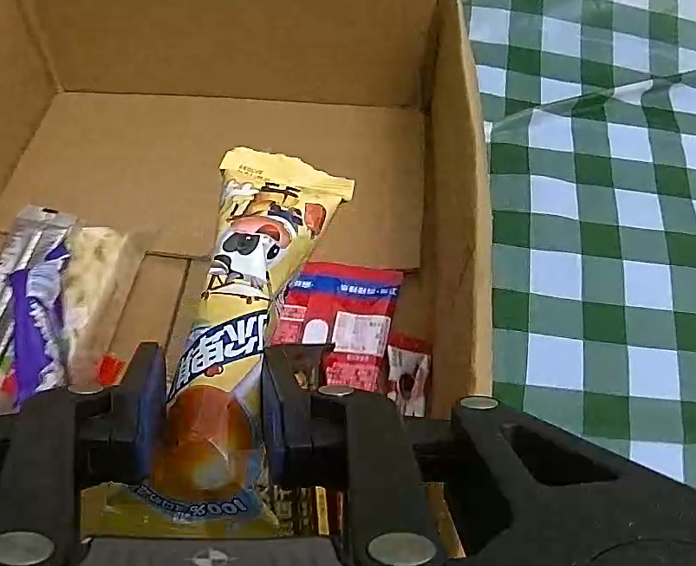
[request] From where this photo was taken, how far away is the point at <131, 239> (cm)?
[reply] 32.5 centimeters
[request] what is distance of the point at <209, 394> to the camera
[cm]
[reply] 12.3 centimeters
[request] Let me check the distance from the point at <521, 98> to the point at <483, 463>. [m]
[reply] 0.419 meters
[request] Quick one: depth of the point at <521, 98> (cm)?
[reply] 45.4 centimeters
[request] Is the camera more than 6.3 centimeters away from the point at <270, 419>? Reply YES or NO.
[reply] YES
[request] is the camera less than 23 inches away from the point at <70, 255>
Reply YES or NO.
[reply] YES
